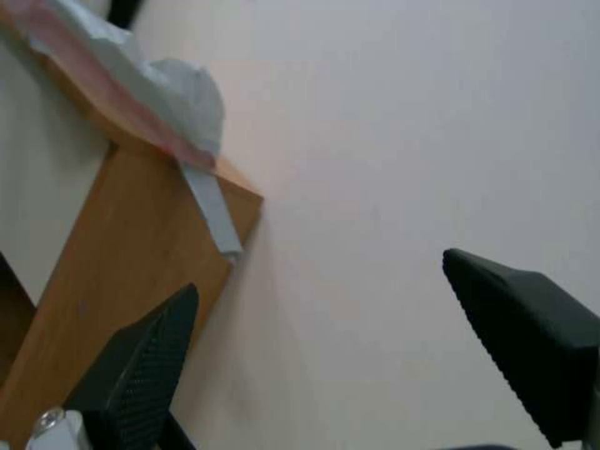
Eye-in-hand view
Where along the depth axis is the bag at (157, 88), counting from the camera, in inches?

11.6

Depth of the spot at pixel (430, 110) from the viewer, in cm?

48.1

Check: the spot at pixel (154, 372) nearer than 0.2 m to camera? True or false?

True

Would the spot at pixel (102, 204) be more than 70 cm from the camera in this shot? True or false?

False

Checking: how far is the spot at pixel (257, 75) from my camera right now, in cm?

57.9

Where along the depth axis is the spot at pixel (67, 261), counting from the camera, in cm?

28.4

